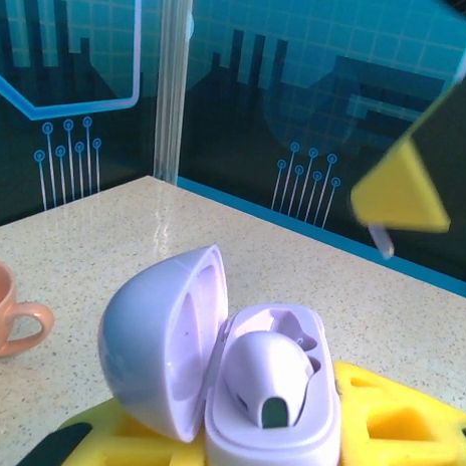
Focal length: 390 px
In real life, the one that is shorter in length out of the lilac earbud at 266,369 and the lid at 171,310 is the lilac earbud.
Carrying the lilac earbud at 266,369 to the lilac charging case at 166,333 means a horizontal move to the left in the frame.
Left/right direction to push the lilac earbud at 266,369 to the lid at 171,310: left.
